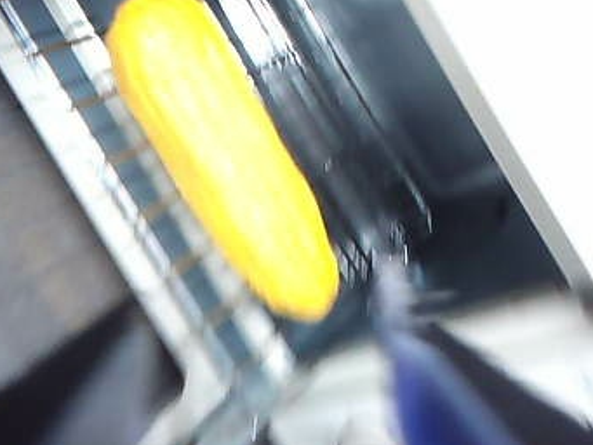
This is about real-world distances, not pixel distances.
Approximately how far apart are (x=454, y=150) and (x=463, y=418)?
372 millimetres

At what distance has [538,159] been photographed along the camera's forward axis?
24.1 centimetres

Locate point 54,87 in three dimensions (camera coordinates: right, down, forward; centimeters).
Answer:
(-10.4, -5.8, 33.1)

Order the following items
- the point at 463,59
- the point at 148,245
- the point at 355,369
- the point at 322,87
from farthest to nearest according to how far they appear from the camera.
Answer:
the point at 322,87, the point at 148,245, the point at 355,369, the point at 463,59

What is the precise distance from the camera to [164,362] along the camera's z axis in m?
0.361

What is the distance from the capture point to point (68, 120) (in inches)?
13.15

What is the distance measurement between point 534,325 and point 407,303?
0.092 metres

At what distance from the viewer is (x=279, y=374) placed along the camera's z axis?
1.140 ft

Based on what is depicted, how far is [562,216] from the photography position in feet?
0.810

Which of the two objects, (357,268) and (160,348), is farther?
(357,268)

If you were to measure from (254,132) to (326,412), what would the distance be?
12.7cm

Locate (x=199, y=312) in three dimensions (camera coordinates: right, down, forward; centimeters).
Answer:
(-4.4, 4.0, 35.7)

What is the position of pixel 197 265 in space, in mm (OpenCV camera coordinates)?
(-44, 19, 346)

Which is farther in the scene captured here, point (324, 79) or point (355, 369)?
point (324, 79)

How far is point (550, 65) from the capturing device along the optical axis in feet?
0.789

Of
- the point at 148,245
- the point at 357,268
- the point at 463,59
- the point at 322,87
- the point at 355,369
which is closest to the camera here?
the point at 463,59

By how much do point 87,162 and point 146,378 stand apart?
232 mm

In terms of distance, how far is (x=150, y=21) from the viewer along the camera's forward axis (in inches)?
10.43

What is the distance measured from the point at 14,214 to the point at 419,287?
184mm

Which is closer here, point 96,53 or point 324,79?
point 96,53

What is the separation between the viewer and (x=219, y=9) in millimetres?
412

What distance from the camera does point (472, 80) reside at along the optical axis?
0.238m

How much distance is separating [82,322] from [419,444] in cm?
25.3
